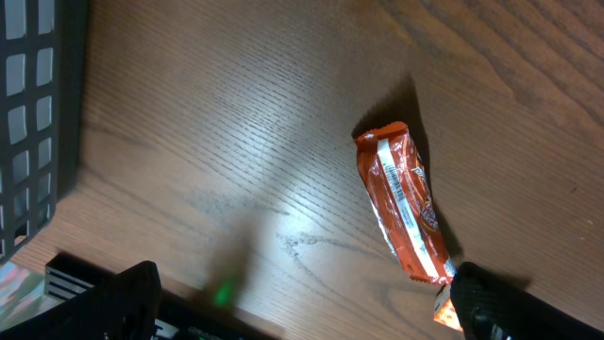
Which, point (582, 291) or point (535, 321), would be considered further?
point (582, 291)

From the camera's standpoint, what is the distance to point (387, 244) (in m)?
0.304

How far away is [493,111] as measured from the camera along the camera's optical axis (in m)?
0.233

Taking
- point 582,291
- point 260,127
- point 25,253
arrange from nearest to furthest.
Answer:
point 260,127, point 582,291, point 25,253

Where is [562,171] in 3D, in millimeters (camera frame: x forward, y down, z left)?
(246, 1, -210)

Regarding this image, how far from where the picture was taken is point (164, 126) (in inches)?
10.92

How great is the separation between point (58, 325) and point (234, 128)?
220 mm

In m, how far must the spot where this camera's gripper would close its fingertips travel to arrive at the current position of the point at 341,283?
0.262

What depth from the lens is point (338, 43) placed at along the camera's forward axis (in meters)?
0.226

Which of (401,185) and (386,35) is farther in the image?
(401,185)

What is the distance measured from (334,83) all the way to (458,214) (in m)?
0.164

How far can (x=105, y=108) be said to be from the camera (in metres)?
0.277

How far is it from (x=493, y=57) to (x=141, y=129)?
296mm

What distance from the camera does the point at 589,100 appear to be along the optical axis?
0.220m

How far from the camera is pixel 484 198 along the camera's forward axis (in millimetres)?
267

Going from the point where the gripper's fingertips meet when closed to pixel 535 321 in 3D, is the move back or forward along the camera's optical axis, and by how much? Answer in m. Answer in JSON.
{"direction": "back", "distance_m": 0.032}

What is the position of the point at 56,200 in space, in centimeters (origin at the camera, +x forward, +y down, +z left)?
(28.3, 2.8, 23.2)

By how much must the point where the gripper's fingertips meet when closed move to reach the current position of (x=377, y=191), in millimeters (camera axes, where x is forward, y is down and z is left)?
(150, -17, -59)

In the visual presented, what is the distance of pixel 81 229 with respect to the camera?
0.354 metres

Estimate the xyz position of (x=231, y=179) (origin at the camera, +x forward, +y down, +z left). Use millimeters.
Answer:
(294, 9, 70)

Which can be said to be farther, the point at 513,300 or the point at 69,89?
the point at 69,89

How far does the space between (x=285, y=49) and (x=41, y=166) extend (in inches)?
8.46

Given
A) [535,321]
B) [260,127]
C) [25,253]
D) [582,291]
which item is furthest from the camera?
[25,253]

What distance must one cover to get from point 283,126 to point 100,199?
22.5cm

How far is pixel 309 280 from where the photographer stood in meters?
0.342

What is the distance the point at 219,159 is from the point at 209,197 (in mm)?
47

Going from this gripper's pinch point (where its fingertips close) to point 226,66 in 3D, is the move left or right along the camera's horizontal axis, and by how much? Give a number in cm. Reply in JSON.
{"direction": "left", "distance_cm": 6.2}
